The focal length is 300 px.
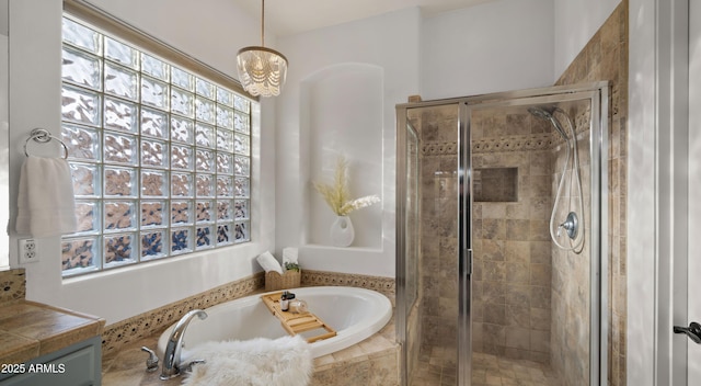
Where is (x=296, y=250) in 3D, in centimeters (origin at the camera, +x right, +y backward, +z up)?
(-50, -277, -53)

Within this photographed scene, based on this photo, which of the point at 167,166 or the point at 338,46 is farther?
the point at 338,46

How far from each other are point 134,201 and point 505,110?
2.22 meters

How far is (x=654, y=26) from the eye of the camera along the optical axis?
109 centimetres

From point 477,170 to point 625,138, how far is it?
25.1 inches

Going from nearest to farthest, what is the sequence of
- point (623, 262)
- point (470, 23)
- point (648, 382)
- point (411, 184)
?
1. point (648, 382)
2. point (623, 262)
3. point (411, 184)
4. point (470, 23)

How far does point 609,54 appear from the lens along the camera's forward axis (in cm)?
143

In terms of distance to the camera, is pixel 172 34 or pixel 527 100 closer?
pixel 527 100

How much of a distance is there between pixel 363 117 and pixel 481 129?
1.29m

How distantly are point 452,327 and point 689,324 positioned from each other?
102 cm

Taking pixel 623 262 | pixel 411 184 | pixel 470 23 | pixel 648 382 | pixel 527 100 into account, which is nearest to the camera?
pixel 648 382

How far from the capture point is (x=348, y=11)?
2.56 meters

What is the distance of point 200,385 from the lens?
4.19ft

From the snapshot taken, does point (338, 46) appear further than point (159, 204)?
Yes

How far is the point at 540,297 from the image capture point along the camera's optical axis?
1724 millimetres

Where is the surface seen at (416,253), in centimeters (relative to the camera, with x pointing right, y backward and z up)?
(43, -195, -39)

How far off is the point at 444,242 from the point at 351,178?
120cm

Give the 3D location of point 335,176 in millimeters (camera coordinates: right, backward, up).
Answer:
(-138, -2812, 159)

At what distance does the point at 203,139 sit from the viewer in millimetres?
2271

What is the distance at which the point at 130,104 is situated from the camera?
5.89 ft

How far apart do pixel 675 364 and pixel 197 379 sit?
71.3 inches

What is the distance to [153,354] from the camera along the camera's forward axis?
4.72 ft

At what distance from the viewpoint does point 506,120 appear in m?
1.69
